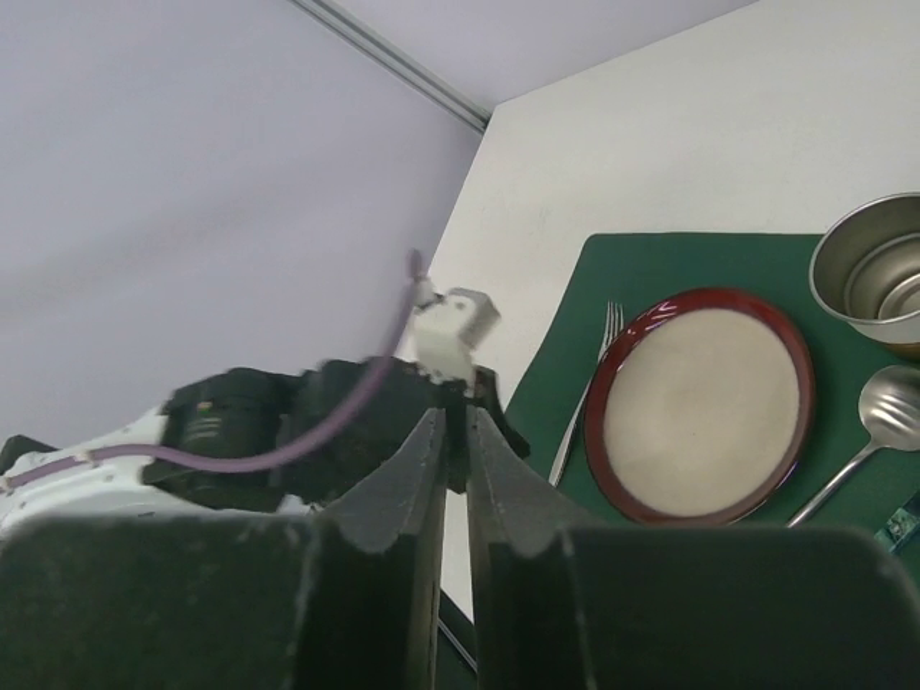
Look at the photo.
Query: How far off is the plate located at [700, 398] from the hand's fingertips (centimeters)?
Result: 35.4 centimeters
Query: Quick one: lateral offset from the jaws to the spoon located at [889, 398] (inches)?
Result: 10.1 inches right
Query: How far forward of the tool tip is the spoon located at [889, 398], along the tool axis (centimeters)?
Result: 10.8 centimeters
